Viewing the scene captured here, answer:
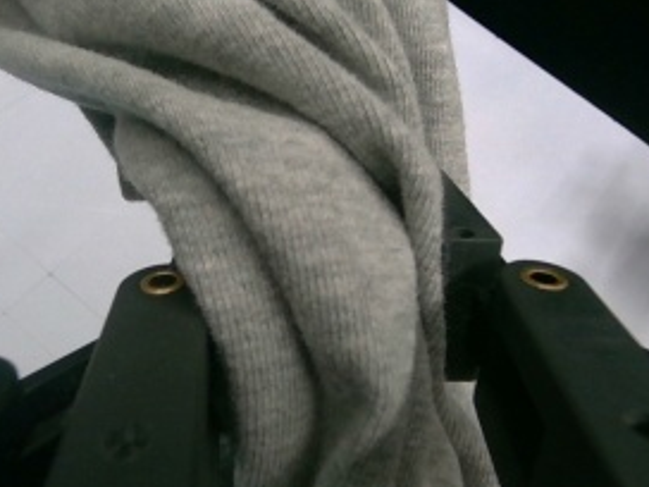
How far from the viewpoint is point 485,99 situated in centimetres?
43.0

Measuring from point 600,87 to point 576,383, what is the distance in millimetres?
763

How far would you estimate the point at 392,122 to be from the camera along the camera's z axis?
7.8 centimetres

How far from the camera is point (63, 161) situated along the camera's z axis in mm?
308

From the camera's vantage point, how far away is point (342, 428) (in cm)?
7.7

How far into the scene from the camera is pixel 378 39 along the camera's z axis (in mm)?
82

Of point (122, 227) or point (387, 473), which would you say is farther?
point (122, 227)

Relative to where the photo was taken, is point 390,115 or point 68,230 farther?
point 68,230

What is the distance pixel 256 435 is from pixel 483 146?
0.373 metres

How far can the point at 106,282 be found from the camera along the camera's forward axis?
0.937 feet

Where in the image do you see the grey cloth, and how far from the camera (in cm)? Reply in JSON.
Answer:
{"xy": [318, 225], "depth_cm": 7.3}

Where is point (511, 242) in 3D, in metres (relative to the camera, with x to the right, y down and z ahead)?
(0.133, -0.001, 0.376)

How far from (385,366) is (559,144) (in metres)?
0.415

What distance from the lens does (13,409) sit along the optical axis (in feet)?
0.193

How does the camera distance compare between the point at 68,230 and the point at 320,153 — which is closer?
the point at 320,153

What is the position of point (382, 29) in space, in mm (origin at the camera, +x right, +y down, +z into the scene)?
(9, -34, 82)

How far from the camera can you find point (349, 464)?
0.075 m

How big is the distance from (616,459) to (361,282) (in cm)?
3.5
